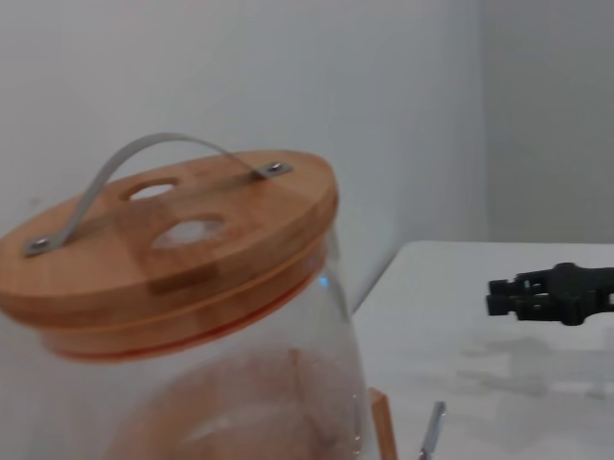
For point column 457, row 294 and point column 191, row 332, which is farther from the camera?
Answer:
The more distant is point column 457, row 294.
For point column 44, row 48 and point column 241, row 104, which is farther from the camera?
Answer:
The more distant is point column 241, row 104.
For point column 180, row 59 and point column 159, row 351, which is farther from the camera?
Answer:
The more distant is point column 180, row 59.
Camera-to-point column 526, row 419 range, in inches?
Answer:
19.6 in or so.
How far off is point column 191, row 332 from point column 44, row 48, in inches?
Answer:
I'd say 9.3 in.
Using depth, how far is point column 159, row 351 from point column 180, row 59, in inches?
Answer:
Somewhere around 11.8 in.
what's the real distance point column 526, row 419 to point column 241, row 104
Report lengths in inches.
Answer:
Roughly 14.3 in.
